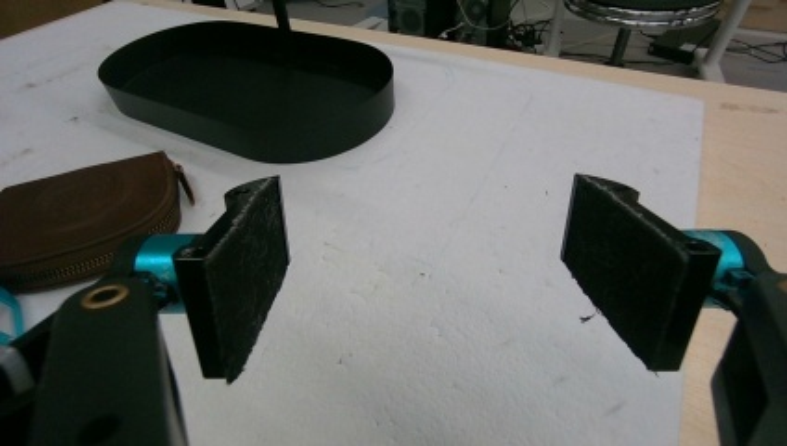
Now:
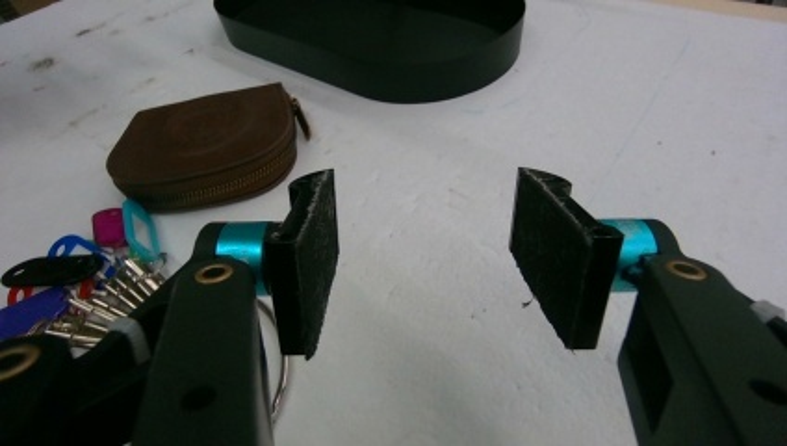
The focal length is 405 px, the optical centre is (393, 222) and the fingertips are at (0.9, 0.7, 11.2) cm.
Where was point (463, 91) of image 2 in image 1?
[342, 149]
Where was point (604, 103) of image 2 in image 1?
[462, 153]
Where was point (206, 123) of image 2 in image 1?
[81, 197]
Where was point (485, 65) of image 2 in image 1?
[363, 123]
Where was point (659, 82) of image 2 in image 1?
[508, 133]
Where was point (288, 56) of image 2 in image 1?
[175, 123]
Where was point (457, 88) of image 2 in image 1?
[337, 146]
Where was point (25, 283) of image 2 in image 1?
out of view
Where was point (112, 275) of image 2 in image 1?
out of view
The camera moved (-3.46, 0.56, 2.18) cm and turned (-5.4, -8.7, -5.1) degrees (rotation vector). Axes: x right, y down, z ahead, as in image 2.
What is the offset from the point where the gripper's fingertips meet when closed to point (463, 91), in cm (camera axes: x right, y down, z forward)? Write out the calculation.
Match in image 1: (342, 149)
Lens distortion: small
With the camera's turn undone = (342, 149) rotated by (5.4, 8.7, 5.1) degrees = (412, 108)
Disparity in x = 412 - 463 = -51 px
Pixels from centre = 412 - 393 = 19 px
Depth = (focal length * move right - pixels from centre * move ahead) / disparity = (405 * (-3.46) - 19 * 2.18) / (-51) = (-1401.3 - 41.42) / (-51) = -1442.72 / (-51) = 28.3 cm
Right of the camera = (x - centre x) * depth / focal length = (463 - 393) * 28.3 / 405 = 4.9 cm
Down from the camera = (y - centre y) * depth / focal length = (91 - 222) * 28.3 / 405 = -9.2 cm
From the fingertips = (right, down, depth) - fingertips = (4.9, -9.2, 28.3) - (0.9, 0.7, 11.2) = (4.0, -9.9, 17.1) cm
Is that point where the fingertips would close? no
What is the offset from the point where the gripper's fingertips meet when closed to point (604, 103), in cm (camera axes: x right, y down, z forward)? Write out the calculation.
Match in image 1: (462, 153)
Lens distortion: small
With the camera's turn undone = (462, 153) rotated by (5.4, 8.7, 5.1) degrees = (538, 119)
Disparity in x = 538 - 604 = -66 px
Pixels from centre = 538 - 393 = 145 px
Depth = (focal length * move right - pixels from centre * move ahead) / disparity = (405 * (-3.46) - 145 * 2.18) / (-66) = (-1401.3 - 316.1) / (-66) = -1717.4 / (-66) = 26.0 cm
Right of the camera ≈ 13.6 cm
Down from the camera ≈ -7.8 cm
From the fingertips = (right, down, depth) - fingertips = (13.6, -7.8, 26.0) - (0.9, 0.7, 11.2) = (12.7, -8.5, 14.8) cm
Is that point where the fingertips would close? no
